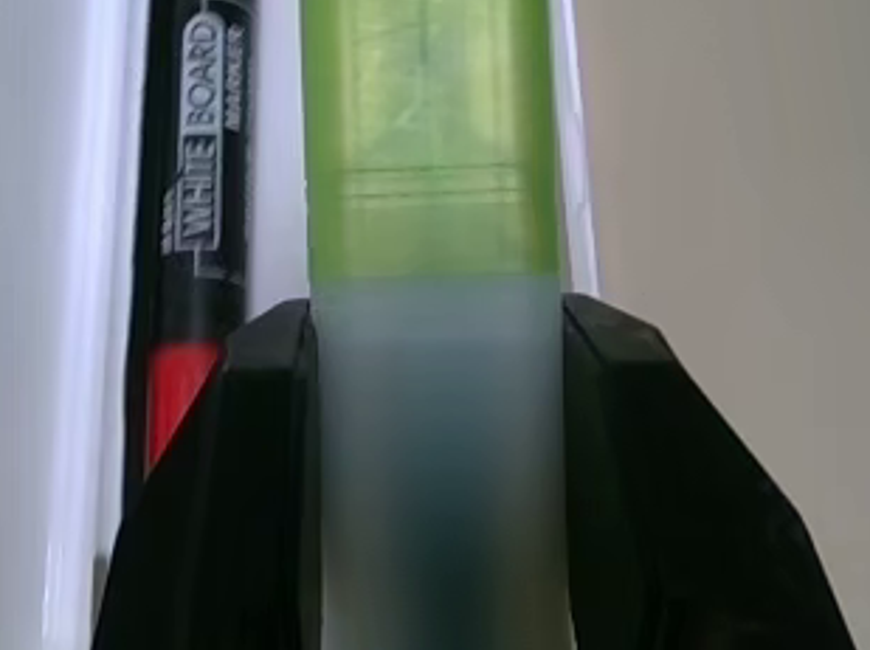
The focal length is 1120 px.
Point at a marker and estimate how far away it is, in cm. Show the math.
Position in the image: (198, 156)
Edge pixels: (162, 196), (249, 201)
Size in the image = sqrt((249 - 162)^2 + (201 - 196)^2) = 87 px
Physical size ≈ 1.7 cm
Depth = focal length * physical size / size in the image = 1120 * 1.7 / 87 = 21.9 cm
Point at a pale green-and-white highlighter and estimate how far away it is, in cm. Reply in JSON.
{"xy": [423, 97], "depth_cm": 11.5}
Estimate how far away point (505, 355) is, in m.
0.115
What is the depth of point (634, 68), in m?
0.216
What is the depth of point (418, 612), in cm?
11.4
